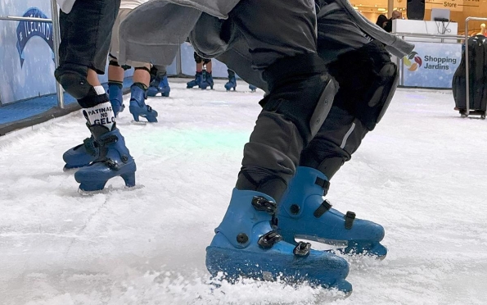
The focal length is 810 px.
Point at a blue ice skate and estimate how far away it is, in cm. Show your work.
Position in the image: (267, 248)
Edge pixels: (216, 228), (350, 285)
Span in pixels = sqrt((350 - 216)^2 + (285 - 228)^2) = 146 px
Actual span: about 28.7 cm
Distance = focal length * actual span / span in pixels = 810 * 28.7 / 146 = 159.2 cm
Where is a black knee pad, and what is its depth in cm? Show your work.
Position in the image: (300, 93)
Edge pixels: (288, 57), (314, 134)
Span in pixels = sqrt((314 - 288)^2 + (134 - 57)^2) = 81 px
Actual span: about 16.5 cm
Distance = focal length * actual span / span in pixels = 810 * 16.5 / 81 = 165.0 cm
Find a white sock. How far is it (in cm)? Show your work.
Position in the image: (101, 114)
Edge pixels: (83, 109), (114, 119)
Span in pixels = sqrt((114 - 83)^2 + (119 - 109)^2) = 33 px
Actual span: about 9.9 cm
Distance = focal length * actual span / span in pixels = 810 * 9.9 / 33 = 243.0 cm
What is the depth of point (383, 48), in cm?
187.7
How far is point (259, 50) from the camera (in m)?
1.651
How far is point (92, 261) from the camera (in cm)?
177.1
